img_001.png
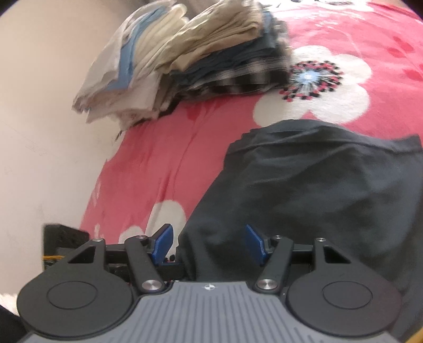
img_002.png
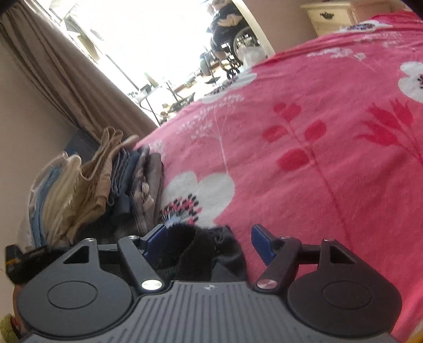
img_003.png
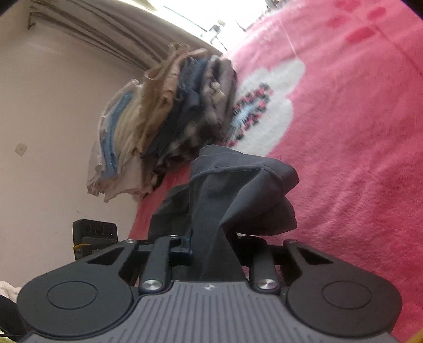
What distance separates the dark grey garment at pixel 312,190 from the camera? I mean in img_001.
Approximately 0.179m.
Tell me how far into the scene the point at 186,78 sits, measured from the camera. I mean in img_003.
Approximately 0.342m.
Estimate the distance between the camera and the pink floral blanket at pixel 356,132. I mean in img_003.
Approximately 0.128m.
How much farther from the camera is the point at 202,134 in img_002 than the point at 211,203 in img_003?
0.388m.
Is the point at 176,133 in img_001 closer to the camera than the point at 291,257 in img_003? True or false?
False.
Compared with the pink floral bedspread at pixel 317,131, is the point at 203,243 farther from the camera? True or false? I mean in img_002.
False.
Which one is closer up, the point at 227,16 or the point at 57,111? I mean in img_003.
The point at 57,111.
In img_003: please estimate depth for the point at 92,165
Approximately 0.481m.
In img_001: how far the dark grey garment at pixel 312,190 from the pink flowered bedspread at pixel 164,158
Approximately 0.264m.
